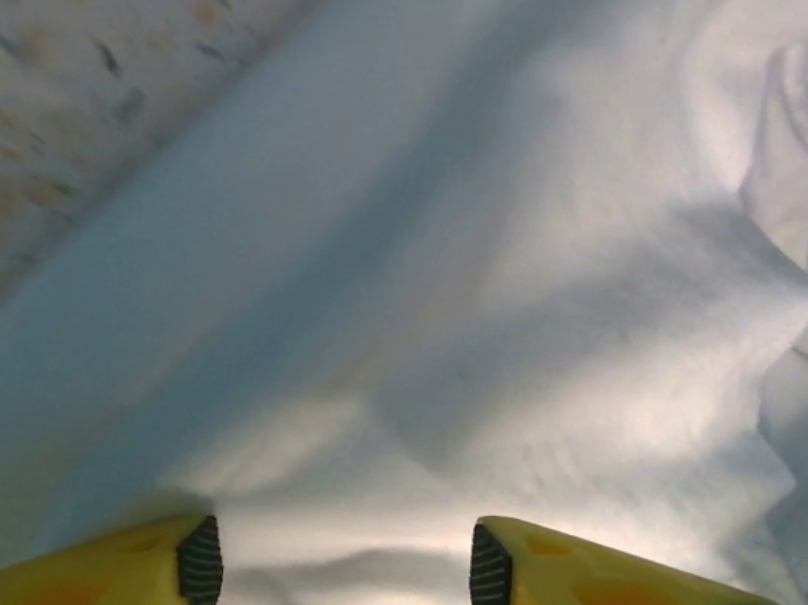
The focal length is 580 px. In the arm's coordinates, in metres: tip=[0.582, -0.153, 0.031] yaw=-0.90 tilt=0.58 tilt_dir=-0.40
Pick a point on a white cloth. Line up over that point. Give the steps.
White cloth: at (448, 277)
Going straight down, the gripper lands at: (307, 512)
Error right in the image ≈ 0.028 m
Error up in the image ≈ 0.040 m
Image right, in the arm's axes = (cos(yaw), sin(yaw)) = (cos(-0.90), sin(-0.90)) = (0.622, -0.783)
Image up, in the arm's axes = (-sin(yaw), cos(yaw)) = (0.783, 0.622)
Move = error right × image right + error up × image up = 0.028 × (0.622, -0.783) + 0.040 × (0.783, 0.622) = (0.049, 0.003) m
Goal = tip + move = (0.582, -0.153) + (0.049, 0.003) = (0.631, -0.150) m
Distance to move = √(0.049² + 0.003²) = 0.049 m
Already lined up (within 0.02 m)? 0.049 ≥ 0.02, so no
